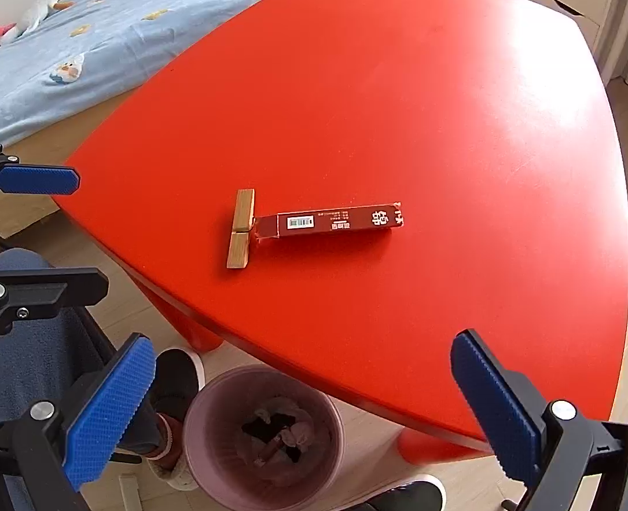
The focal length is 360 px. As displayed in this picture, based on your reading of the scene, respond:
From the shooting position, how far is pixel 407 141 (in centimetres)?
27.2

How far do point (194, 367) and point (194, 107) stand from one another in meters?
0.491

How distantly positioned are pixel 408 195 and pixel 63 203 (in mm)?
301

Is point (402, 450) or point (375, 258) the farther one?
point (402, 450)

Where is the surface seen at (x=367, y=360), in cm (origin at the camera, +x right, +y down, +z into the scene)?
(3.0, 5.8, 19.0)

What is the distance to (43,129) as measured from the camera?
54.1 centimetres

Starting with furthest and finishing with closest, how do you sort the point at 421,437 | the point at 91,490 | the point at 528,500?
the point at 91,490 → the point at 421,437 → the point at 528,500

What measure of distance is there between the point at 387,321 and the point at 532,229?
0.424ft

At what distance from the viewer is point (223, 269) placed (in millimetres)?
225

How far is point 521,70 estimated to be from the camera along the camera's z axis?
324 mm

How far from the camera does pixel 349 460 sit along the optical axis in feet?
1.831

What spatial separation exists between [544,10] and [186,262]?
713 mm

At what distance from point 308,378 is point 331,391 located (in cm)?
1.6

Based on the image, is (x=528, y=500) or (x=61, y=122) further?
(x=61, y=122)

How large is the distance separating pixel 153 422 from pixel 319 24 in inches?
22.48

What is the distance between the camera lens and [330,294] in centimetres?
21.2

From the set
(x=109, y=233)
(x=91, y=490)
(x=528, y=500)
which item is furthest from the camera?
(x=91, y=490)

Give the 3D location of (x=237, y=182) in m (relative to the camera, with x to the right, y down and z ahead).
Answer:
(-0.058, -0.055, 0.261)

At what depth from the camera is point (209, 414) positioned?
0.467 m

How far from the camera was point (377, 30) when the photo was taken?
1.234 feet

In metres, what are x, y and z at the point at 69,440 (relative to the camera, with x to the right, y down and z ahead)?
(-0.054, 0.043, 0.058)

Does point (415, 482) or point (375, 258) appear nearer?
point (375, 258)

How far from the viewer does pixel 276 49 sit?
36.5 centimetres
